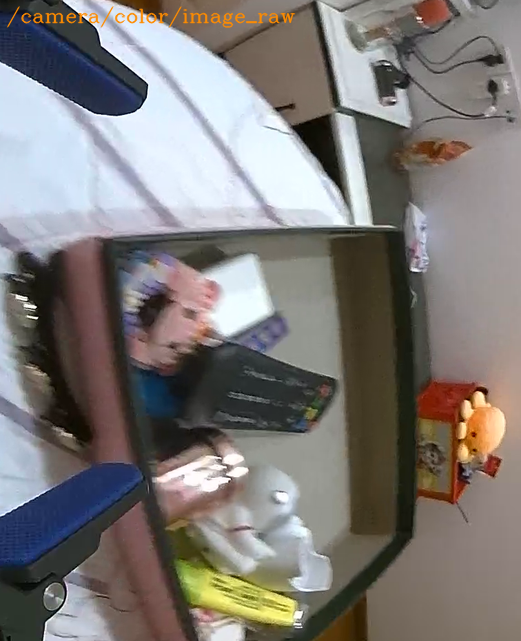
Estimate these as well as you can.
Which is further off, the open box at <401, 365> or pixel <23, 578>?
the open box at <401, 365>
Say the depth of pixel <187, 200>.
23.1 centimetres
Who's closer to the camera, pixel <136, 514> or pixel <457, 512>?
pixel <136, 514>
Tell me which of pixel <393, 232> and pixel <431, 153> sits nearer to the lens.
pixel <393, 232>
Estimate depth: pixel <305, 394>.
25.7 centimetres
